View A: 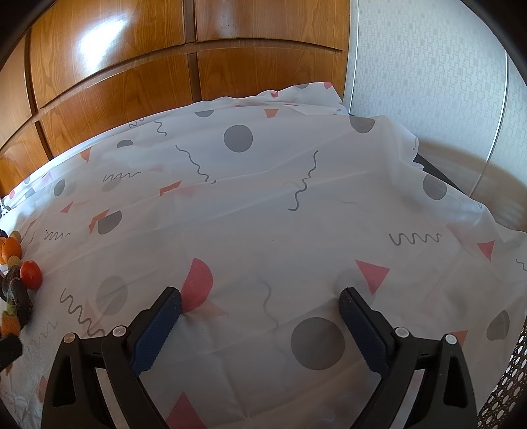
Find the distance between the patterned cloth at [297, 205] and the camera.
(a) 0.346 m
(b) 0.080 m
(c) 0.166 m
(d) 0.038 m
c
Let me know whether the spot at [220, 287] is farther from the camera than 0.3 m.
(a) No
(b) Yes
a
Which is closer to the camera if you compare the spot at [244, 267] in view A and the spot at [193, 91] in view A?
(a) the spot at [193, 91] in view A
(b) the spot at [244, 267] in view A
b
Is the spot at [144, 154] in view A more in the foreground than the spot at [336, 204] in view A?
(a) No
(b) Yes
a
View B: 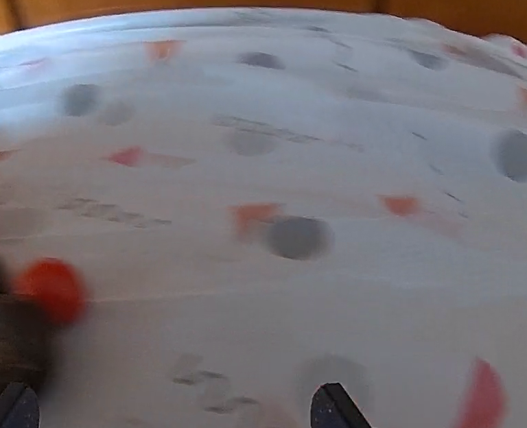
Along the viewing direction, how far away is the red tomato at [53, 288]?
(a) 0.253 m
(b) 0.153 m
b
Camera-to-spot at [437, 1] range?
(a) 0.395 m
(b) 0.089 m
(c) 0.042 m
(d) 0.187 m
a
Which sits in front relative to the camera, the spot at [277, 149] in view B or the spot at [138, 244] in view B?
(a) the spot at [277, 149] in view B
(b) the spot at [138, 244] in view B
b
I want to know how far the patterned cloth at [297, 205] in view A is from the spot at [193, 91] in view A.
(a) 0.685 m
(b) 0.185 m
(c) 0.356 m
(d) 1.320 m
c
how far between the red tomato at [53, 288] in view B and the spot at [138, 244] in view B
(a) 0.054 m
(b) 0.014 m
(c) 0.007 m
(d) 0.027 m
a
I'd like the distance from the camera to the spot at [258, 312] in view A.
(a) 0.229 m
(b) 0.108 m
b
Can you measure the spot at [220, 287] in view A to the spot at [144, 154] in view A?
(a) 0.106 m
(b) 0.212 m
b
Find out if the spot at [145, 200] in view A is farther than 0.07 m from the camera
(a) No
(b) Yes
b
